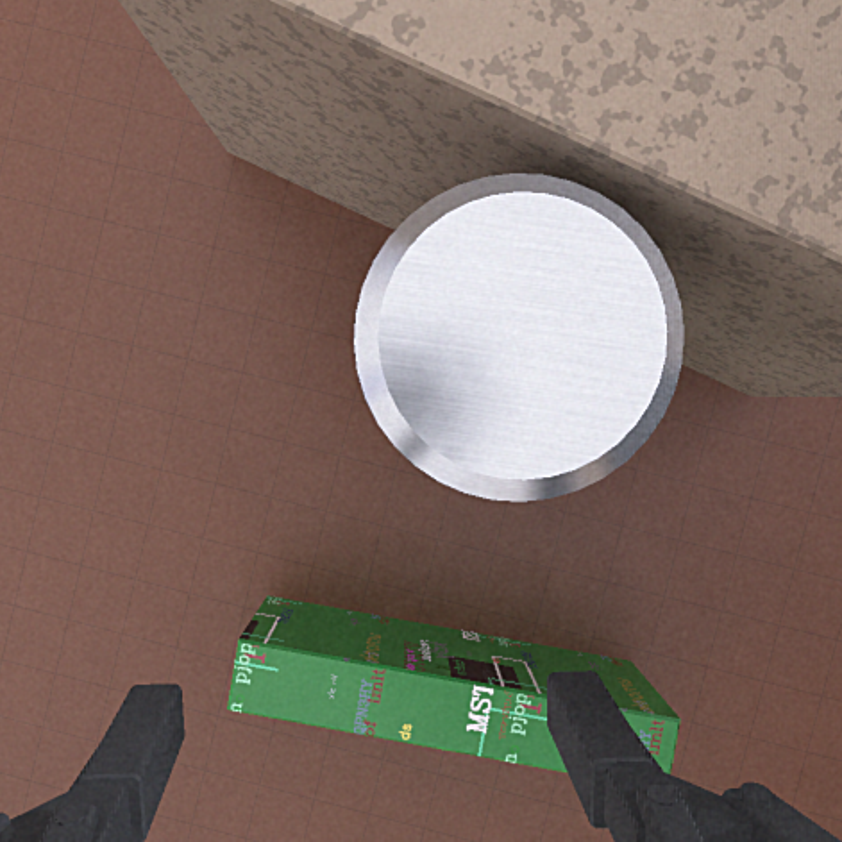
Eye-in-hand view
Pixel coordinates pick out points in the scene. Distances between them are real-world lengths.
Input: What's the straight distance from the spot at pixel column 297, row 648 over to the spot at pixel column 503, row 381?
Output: 12.2 cm
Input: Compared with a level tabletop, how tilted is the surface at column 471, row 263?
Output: 0°
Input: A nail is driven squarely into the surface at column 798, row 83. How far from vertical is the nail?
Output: 0°
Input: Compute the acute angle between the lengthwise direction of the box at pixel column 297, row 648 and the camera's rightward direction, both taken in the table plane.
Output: 10°
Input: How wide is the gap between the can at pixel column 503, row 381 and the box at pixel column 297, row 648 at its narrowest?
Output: 5.9 cm
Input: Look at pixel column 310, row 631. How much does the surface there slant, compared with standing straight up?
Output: 0°
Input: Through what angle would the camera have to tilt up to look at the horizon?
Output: 88°
